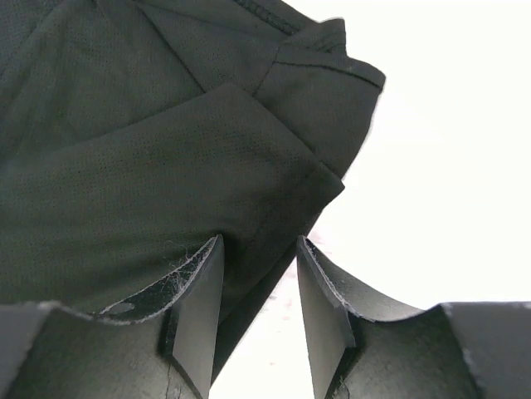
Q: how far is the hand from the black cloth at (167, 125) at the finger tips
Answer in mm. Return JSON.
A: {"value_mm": 68}
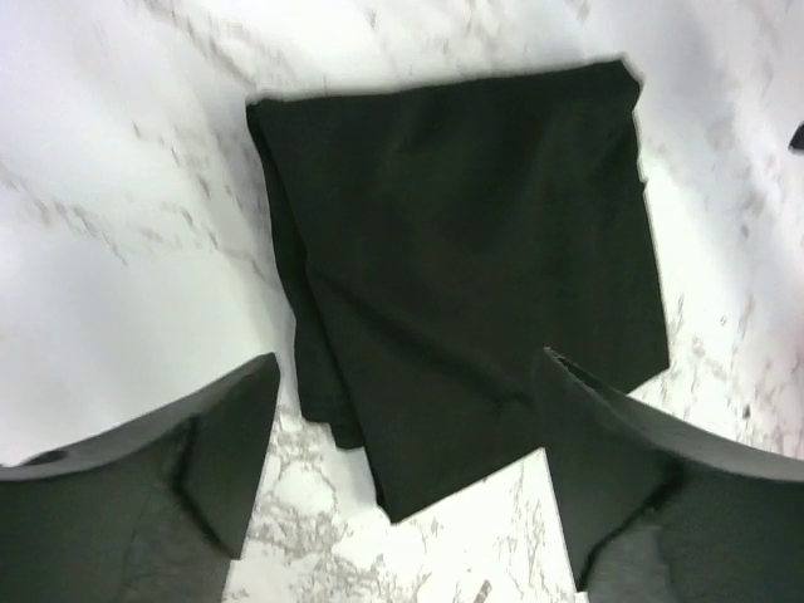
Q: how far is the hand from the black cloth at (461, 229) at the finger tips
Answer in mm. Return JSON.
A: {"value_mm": 126}
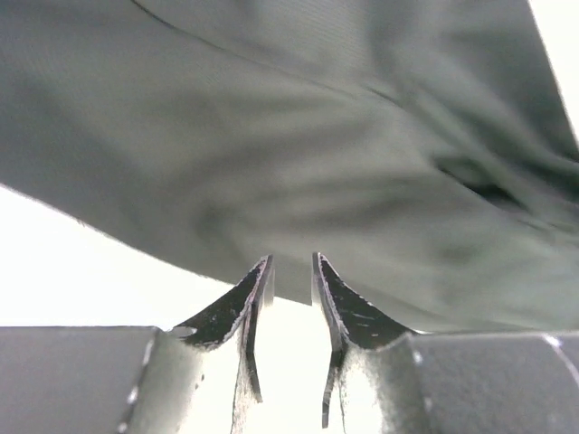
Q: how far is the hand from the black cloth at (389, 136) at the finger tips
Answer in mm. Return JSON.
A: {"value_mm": 85}
